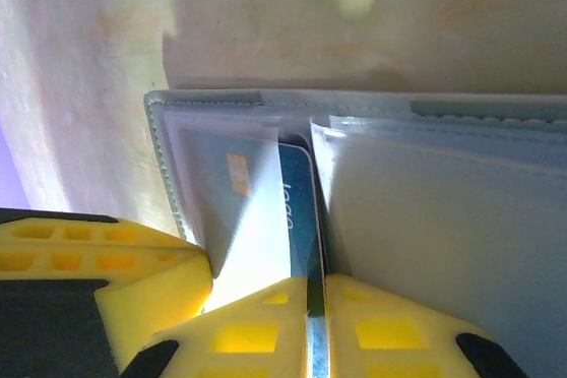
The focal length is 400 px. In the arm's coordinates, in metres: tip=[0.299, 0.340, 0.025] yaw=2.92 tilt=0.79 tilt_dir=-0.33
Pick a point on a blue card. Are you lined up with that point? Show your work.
Blue card: at (296, 205)
Spot straight below the gripper: (344, 274)
Gap right in the picture: about -0.008 m
Gap up in the picture: about 0.021 m
Picture right, in the arm's axes = (cos(yaw), sin(yaw)) = (cos(2.92), sin(2.92)) = (-0.976, 0.220)
Picture up, in the arm's axes = (-sin(yaw), cos(yaw)) = (-0.220, -0.976)
Move = gap right * picture right + gap up * picture up = -0.008 * (-0.976, 0.220) + 0.021 * (-0.220, -0.976) = (0.003, -0.022) m
Target = tip + move = (0.299, 0.340) + (0.003, -0.022) = (0.302, 0.318) m
Length of the move = sqrt(0.003^2 + (-0.022)^2) = 0.022 m
Lined up (within 0.02 m)? 0.022 >= 0.02, so no
